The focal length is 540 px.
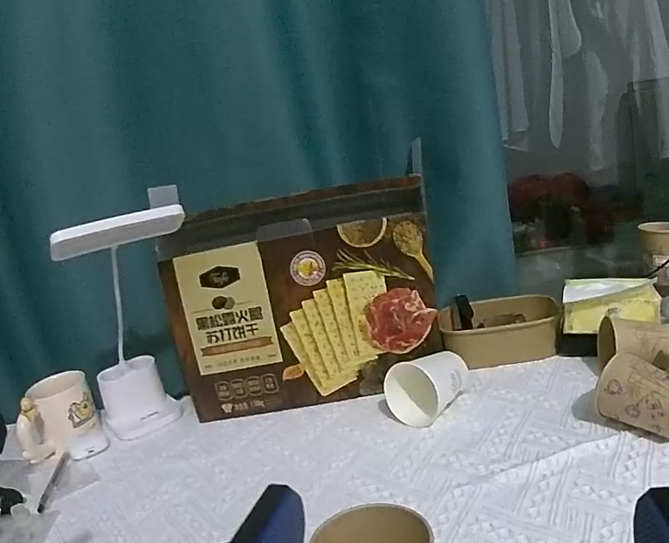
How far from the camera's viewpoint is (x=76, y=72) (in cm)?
67.2

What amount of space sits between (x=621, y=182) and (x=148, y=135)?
3.593 feet

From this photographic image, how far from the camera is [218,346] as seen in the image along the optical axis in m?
0.651

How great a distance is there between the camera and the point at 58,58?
2.176ft

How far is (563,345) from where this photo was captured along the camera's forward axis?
2.112 ft

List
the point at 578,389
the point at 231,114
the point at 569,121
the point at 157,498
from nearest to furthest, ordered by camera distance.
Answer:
the point at 157,498, the point at 578,389, the point at 231,114, the point at 569,121

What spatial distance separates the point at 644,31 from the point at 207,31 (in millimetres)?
1169

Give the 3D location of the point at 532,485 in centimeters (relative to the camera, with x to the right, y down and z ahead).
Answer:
(16.5, 18.3, 40.8)

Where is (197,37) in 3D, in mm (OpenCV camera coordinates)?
(-200, -319, 669)

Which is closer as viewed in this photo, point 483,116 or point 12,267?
point 483,116

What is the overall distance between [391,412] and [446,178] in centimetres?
31.6

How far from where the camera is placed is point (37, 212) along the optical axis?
0.715m

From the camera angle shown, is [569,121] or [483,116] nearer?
[483,116]

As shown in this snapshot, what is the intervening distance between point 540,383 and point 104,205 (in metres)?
0.637

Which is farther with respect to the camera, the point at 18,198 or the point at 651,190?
the point at 651,190

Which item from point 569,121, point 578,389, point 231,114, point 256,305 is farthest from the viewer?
point 569,121

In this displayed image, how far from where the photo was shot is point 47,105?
67.8cm

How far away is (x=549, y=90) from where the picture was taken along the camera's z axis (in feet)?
3.589

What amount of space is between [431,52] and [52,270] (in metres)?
0.616

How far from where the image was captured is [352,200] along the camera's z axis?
61.5 centimetres

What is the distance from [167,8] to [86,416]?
555 mm

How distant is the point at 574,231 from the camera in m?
1.092

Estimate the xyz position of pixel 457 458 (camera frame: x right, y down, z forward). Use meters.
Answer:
(0.114, 0.178, 0.479)
